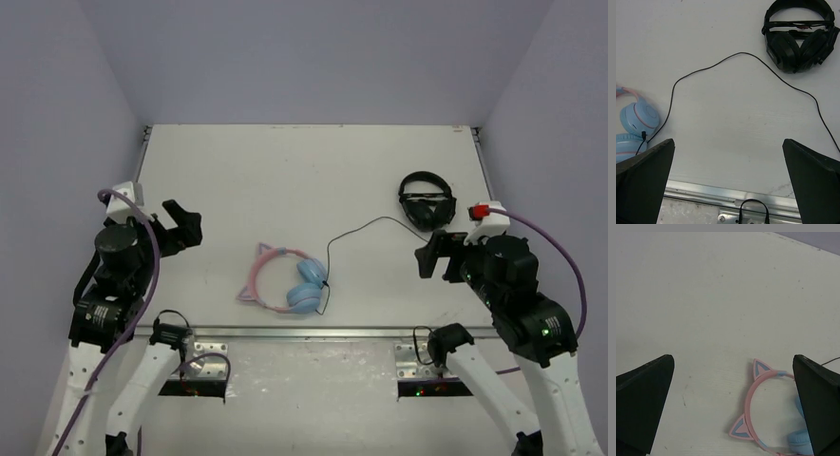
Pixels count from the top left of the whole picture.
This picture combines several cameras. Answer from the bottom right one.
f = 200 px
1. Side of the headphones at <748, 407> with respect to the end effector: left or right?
right
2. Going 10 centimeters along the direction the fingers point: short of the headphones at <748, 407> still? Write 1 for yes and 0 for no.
0
